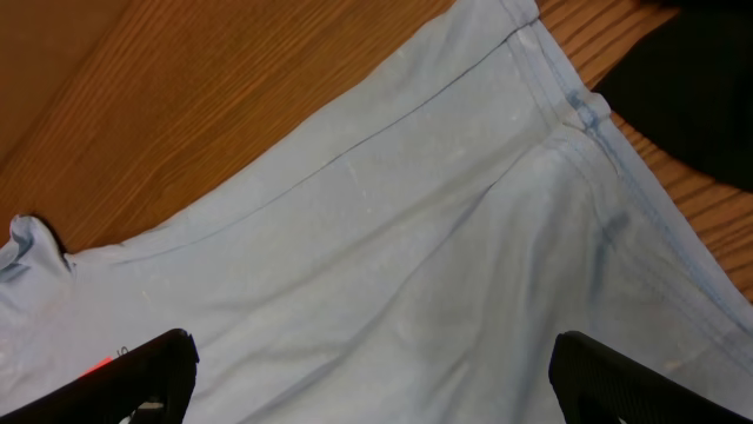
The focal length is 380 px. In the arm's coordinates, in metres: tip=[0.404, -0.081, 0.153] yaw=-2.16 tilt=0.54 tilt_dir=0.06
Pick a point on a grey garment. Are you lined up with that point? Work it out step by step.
Grey garment: at (453, 225)
Where the gripper would land: (459, 264)
Gap right in the image ≈ -0.004 m
Gap up in the image ≈ 0.025 m
Image right, in the arm's axes = (cos(yaw), sin(yaw)) = (cos(-2.16), sin(-2.16)) = (-0.556, -0.831)
Image up, in the arm's axes = (-sin(yaw), cos(yaw)) = (0.831, -0.556)
Move = gap right · image right + gap up · image up = -0.004 · (-0.556, -0.831) + 0.025 · (0.831, -0.556) = (0.023, -0.011) m
Goal = tip + move = (0.404, -0.081) + (0.023, -0.011) = (0.427, -0.092) m
Length of the move = √(0.023² + (-0.011)²) = 0.025 m
Lined up (within 0.02 m)? 0.025 ≥ 0.02, so no
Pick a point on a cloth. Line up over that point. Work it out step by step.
Cloth: at (678, 86)
Where the gripper would land: (459, 264)
Gap right in the image ≈ 0.115 m
Gap up in the image ≈ 0.101 m
Image right, in the arm's axes = (cos(yaw), sin(yaw)) = (cos(-2.16), sin(-2.16)) = (-0.556, -0.831)
Image up, in the arm's axes = (-sin(yaw), cos(yaw)) = (0.831, -0.556)
Move = gap right · image right + gap up · image up = 0.115 · (-0.556, -0.831) + 0.101 · (0.831, -0.556) = (0.020, -0.152) m
Goal = tip + move = (0.404, -0.081) + (0.020, -0.152) = (0.424, -0.233) m
Length of the move = √(0.020² + (-0.152)²) = 0.153 m
Lined up to begin with (within 0.02 m)? 0.153 ≥ 0.02, so no
